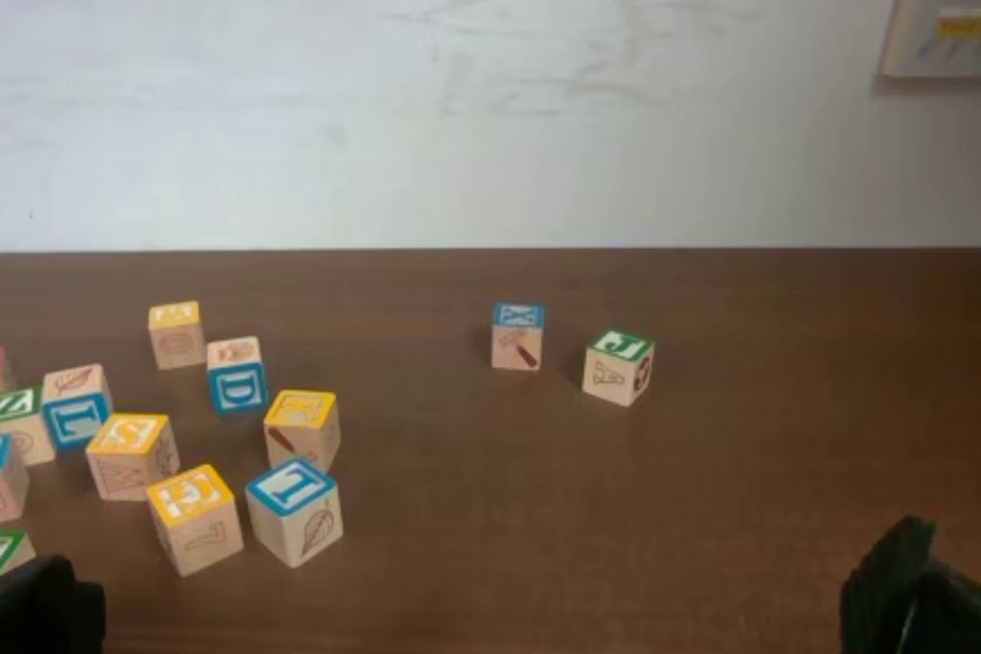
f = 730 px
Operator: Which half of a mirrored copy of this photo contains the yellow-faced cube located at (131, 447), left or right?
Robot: right
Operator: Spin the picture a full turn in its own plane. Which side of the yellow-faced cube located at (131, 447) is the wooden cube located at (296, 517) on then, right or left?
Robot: right
